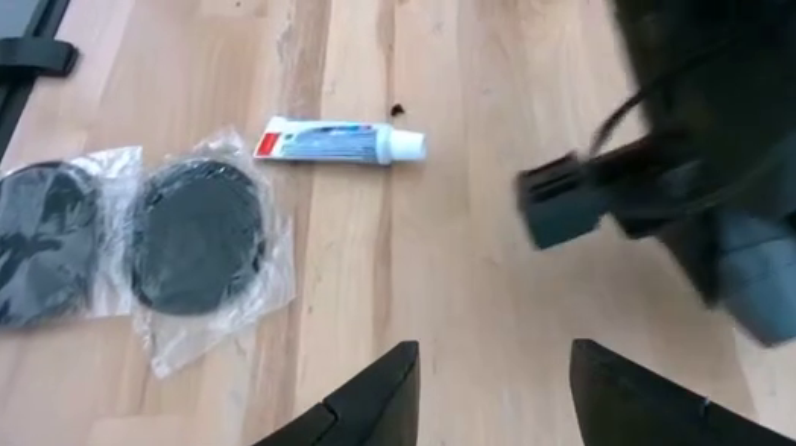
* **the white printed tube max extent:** 104 millimetres
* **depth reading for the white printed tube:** 290 millimetres
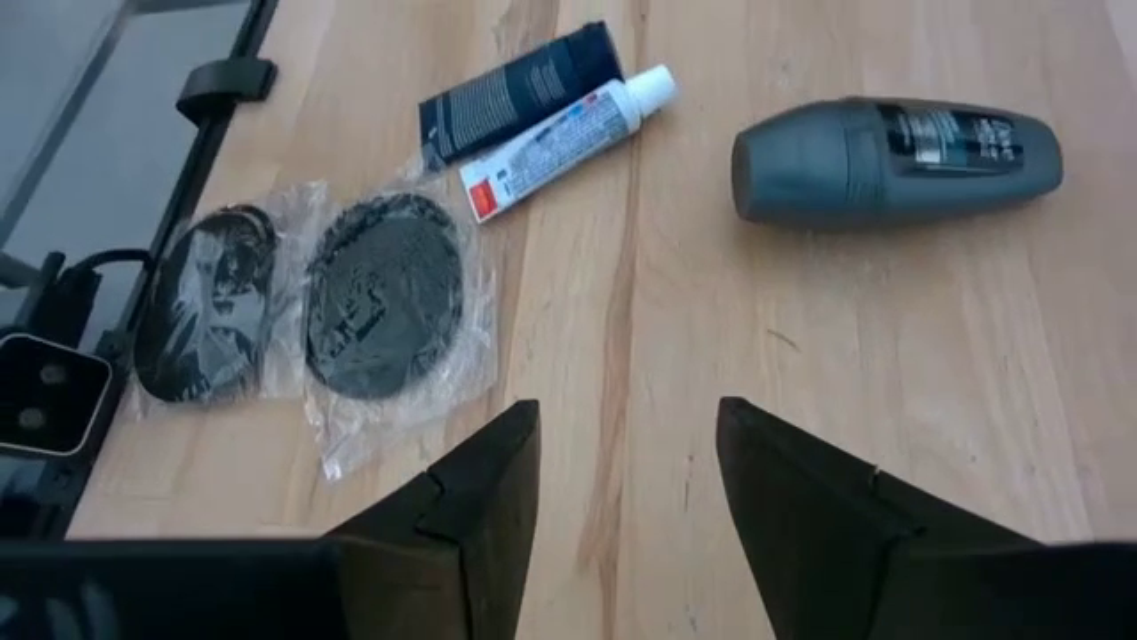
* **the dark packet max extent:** 100 millimetres
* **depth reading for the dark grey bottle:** 187 millimetres
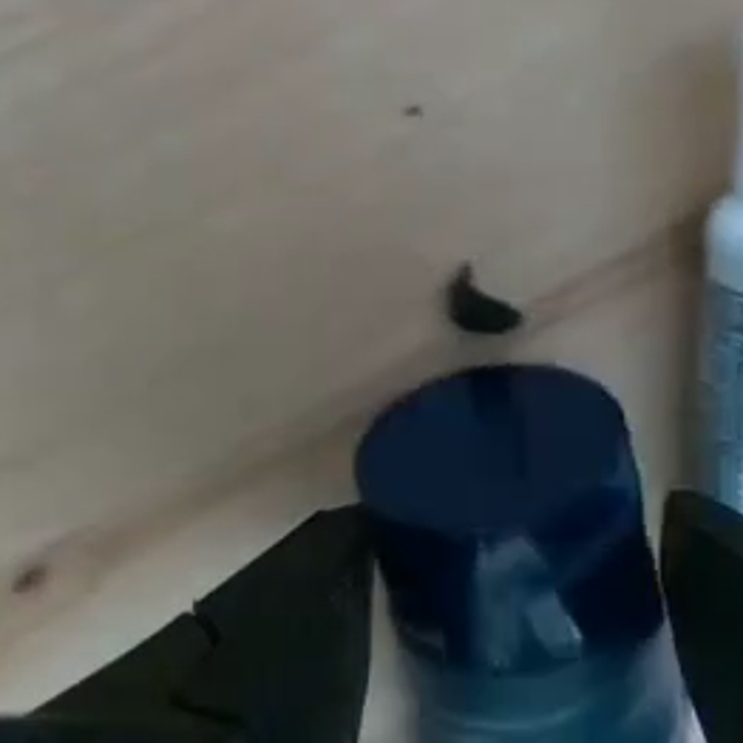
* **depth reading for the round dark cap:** 95 millimetres
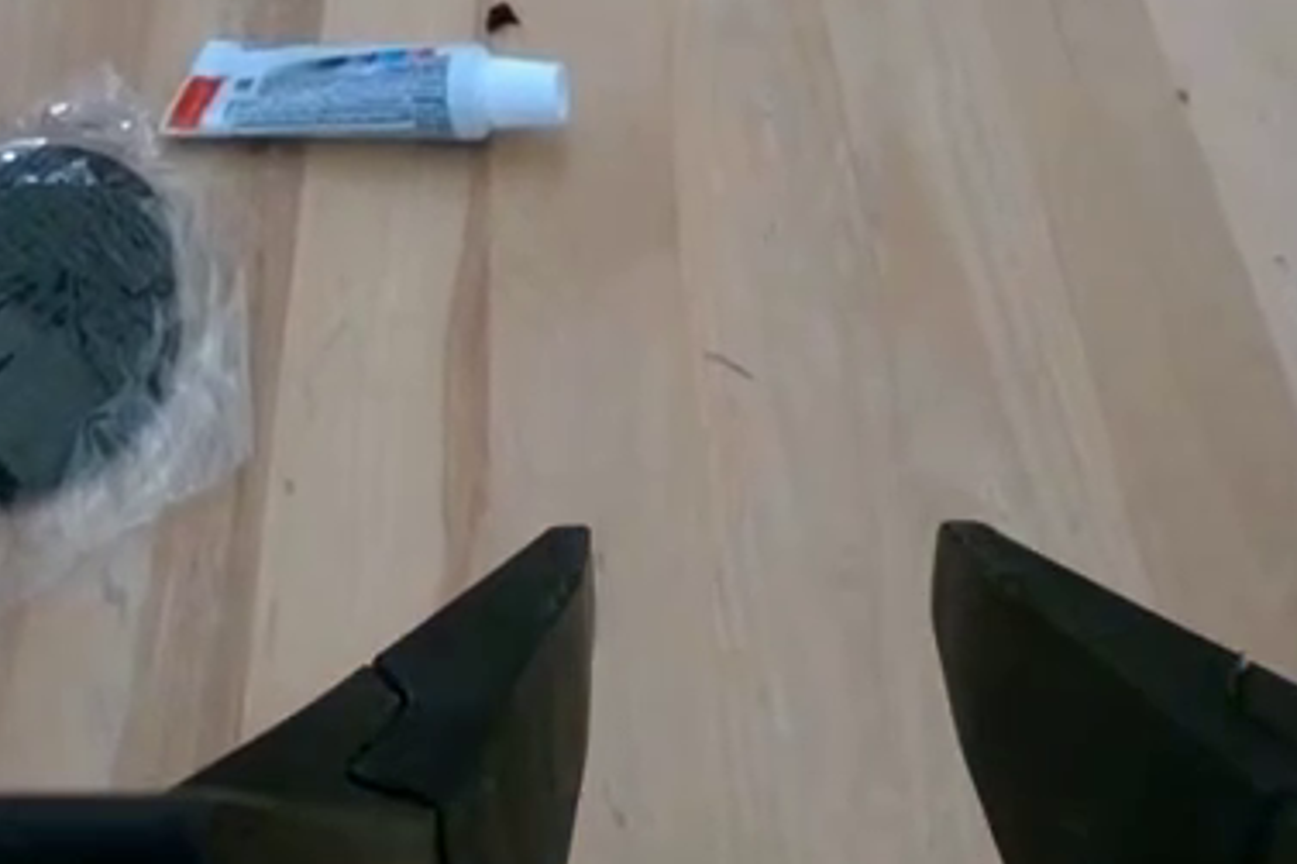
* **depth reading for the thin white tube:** 275 millimetres
